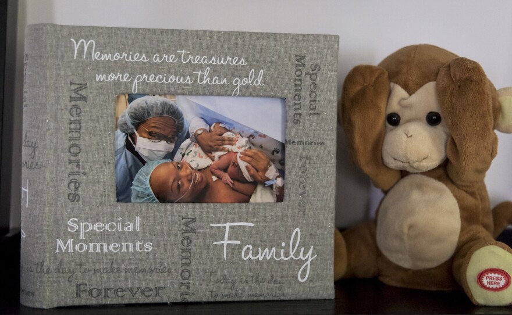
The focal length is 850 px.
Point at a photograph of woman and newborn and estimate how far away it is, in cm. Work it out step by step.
Position in the image: (199, 149)
Endpoints: (116, 147), (284, 150)
Apparent size = sqrt((284 - 116)^2 + (150 - 147)^2) = 168 px
Real size: about 13.8 cm
Depth = focal length * real size / apparent size = 850 * 13.8 / 168 = 69.8 cm
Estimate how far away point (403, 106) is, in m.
0.747
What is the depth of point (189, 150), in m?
0.698
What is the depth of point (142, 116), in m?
0.691
